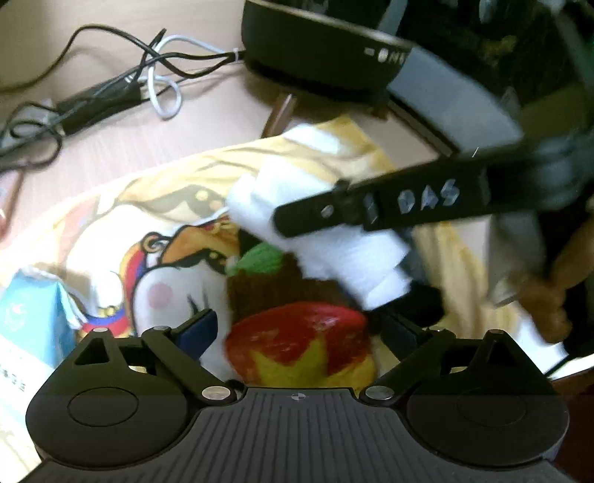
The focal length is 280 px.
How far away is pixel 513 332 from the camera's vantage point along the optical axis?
0.228 meters

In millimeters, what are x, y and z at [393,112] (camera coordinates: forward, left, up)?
(416, -161, 222)

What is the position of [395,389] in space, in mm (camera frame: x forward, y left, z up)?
(60, -24, -37)

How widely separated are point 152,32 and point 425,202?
41.0 centimetres

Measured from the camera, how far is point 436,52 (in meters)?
0.343

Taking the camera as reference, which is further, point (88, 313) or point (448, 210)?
point (88, 313)

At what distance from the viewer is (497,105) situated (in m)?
0.313

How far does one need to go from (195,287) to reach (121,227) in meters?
0.081

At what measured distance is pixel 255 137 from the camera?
0.292m

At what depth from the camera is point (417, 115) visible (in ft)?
1.210

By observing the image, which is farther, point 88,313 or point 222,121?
point 222,121

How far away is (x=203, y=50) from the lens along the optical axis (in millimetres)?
313

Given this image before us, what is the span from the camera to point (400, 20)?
198 millimetres

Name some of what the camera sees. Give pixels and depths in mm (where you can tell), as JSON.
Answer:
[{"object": "yellow printed cloth", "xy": [111, 208], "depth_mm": 194}, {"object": "blue tissue pack", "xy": [33, 316]}, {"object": "white tissue", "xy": [352, 257], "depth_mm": 141}]

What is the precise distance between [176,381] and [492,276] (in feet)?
0.464

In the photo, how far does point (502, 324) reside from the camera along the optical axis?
0.752 feet

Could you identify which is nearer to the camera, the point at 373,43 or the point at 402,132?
the point at 373,43

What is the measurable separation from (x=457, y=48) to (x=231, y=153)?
1.309 feet
